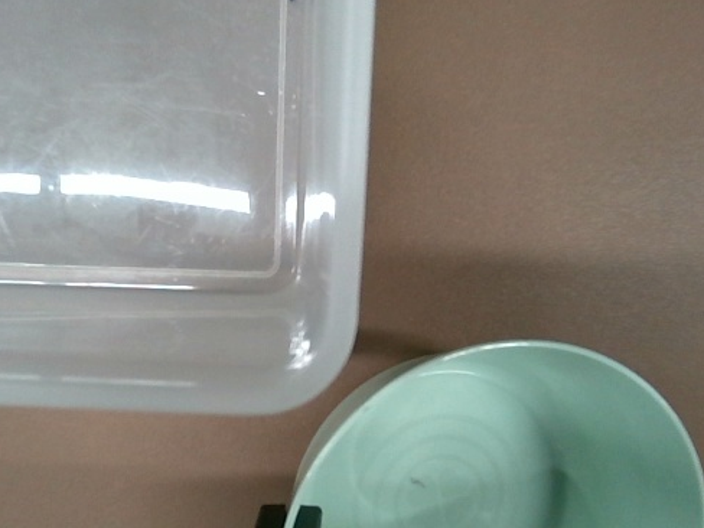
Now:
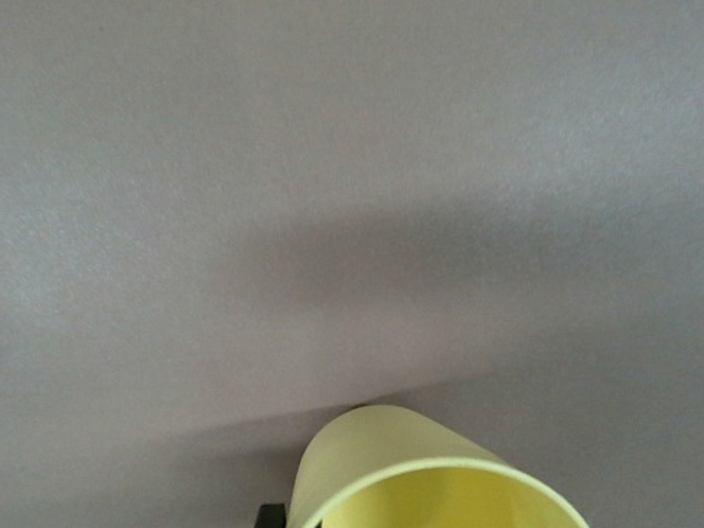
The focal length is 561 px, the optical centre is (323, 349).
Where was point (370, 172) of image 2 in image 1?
out of view
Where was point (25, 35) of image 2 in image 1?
[640, 41]
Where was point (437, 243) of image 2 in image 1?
out of view
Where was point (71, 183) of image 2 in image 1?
[630, 196]
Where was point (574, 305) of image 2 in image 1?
out of view
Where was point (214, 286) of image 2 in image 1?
out of view
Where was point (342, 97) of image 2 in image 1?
out of view
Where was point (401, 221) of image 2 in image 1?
out of view
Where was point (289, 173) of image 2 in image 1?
out of view
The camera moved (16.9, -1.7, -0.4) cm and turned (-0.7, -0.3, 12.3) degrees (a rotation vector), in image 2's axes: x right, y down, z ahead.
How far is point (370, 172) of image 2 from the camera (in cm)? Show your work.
In image 1: out of view, so can't triangulate
Estimated depth ≈ 18.7 cm
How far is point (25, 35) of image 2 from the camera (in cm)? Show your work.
In image 1: (640, 41)
Lens distortion: small
Without the rotation = (640, 41) rotated by (0.7, 0.3, -12.3) degrees = (572, -30)
Disparity in x = 572 - 25 = 547 px
Pixels from centre = 572 - 323 = 249 px
Depth = (focal length × move right - pixels from centre × move ahead) / disparity = (561 × 16.9 - 249 × (-0.4)) / 547 = (9480.9 - (-99.6)) / 547 = 9580.5 / 547 = 17.5 cm
